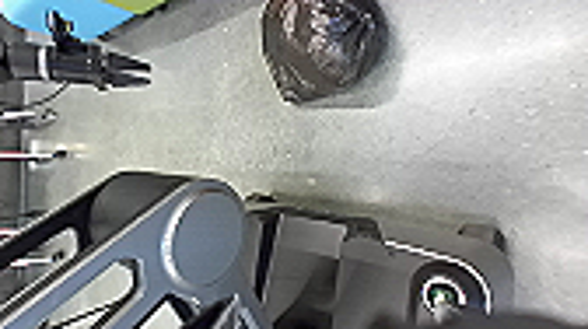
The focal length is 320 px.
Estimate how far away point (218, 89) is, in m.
1.17
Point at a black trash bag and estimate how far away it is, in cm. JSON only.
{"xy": [327, 33], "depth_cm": 69.0}
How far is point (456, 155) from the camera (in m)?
0.69
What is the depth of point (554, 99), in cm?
60.1
